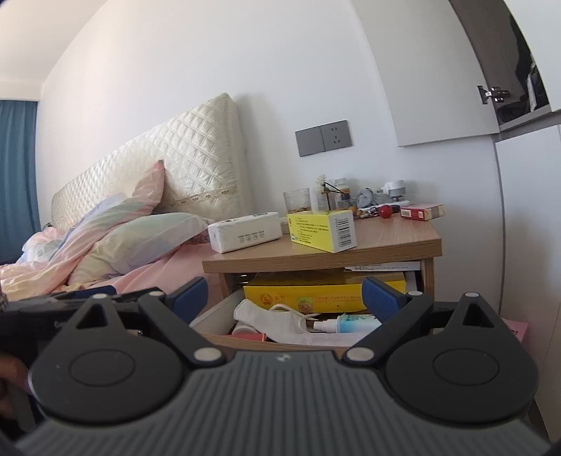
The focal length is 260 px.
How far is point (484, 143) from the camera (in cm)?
60.0
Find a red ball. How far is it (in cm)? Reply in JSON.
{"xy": [384, 211], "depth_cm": 54.1}
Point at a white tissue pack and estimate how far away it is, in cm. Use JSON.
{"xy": [238, 233], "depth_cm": 49.9}
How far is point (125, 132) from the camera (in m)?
1.11
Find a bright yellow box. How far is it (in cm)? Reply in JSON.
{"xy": [330, 232], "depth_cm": 34.1}
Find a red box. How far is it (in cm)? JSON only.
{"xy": [425, 213], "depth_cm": 41.5}
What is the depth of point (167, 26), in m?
0.95
